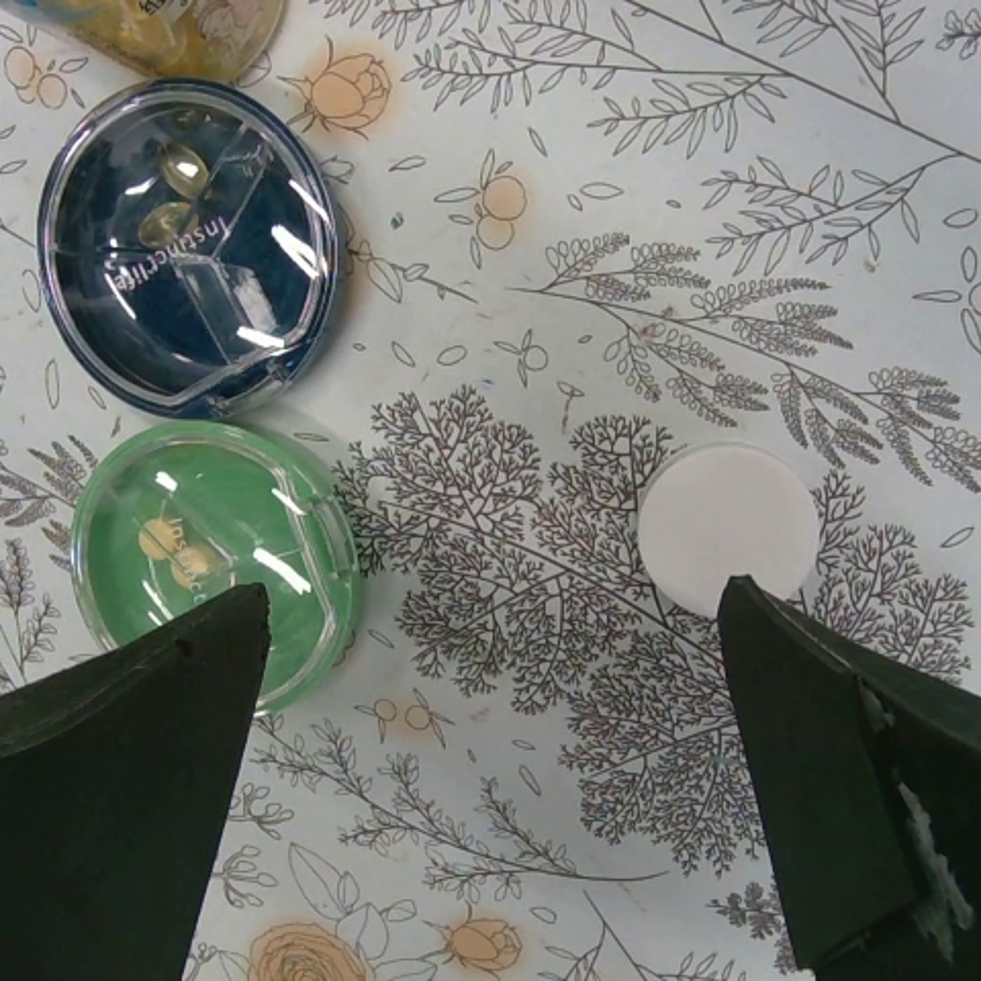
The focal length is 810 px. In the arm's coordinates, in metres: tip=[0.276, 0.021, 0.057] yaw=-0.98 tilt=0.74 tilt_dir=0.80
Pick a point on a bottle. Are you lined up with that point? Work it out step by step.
Bottle: pixel (203, 39)
Going straight down, the gripper lands at: (533, 549)
Gap right in the picture ~ -0.068 m
Gap up in the picture ~ 0.113 m
Picture right, in the arm's axes = (cos(yaw), sin(yaw)) = (cos(-0.98), sin(-0.98)) = (0.557, -0.830)
Picture up, in the arm's axes = (-sin(yaw), cos(yaw)) = (0.830, 0.557)
Move = gap right * picture right + gap up * picture up = -0.068 * (0.557, -0.830) + 0.113 * (0.830, 0.557) = (0.056, 0.119) m
New position = tip + move = (0.276, 0.021) + (0.056, 0.119) = (0.332, 0.140) m
Length of the move = sqrt(0.056**2 + 0.119**2) = 0.132 m
Lined up (within 0.02 m)? 0.132 >= 0.02, so no
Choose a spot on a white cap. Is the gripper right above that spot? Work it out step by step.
White cap: pixel (730, 511)
Going straight down, the gripper lands at: (533, 549)
Gap right in the picture ~ 0.046 m
Gap up in the picture ~ 0.013 m
Picture right, in the arm's axes = (cos(yaw), sin(yaw)) = (cos(-0.98), sin(-0.98)) = (0.557, -0.830)
Picture up, in the arm's axes = (-sin(yaw), cos(yaw)) = (0.830, 0.557)
Move = gap right * picture right + gap up * picture up = 0.046 * (0.557, -0.830) + 0.013 * (0.830, 0.557) = (0.036, -0.031) m
New position = tip + move = (0.276, 0.021) + (0.036, -0.031) = (0.312, -0.010) m
Length of the move = sqrt(0.036**2 + (-0.031)**2) = 0.048 m
Lined up (within 0.02 m)? 0.048 >= 0.02, so no
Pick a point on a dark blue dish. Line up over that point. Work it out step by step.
Dark blue dish: pixel (189, 285)
Going straight down, the gripper lands at: (533, 549)
Gap right in the picture ~ -0.079 m
Gap up in the picture ~ 0.062 m
Picture right, in the arm's axes = (cos(yaw), sin(yaw)) = (cos(-0.98), sin(-0.98)) = (0.557, -0.830)
Picture up, in the arm's axes = (-sin(yaw), cos(yaw)) = (0.830, 0.557)
Move = gap right * picture right + gap up * picture up = -0.079 * (0.557, -0.830) + 0.062 * (0.830, 0.557) = (0.007, 0.100) m
New position = tip + move = (0.276, 0.021) + (0.007, 0.100) = (0.283, 0.121) m
Length of the move = sqrt(0.007**2 + 0.100**2) = 0.100 m
Lined up before moving (within 0.02 m)? 0.100 >= 0.02, so no
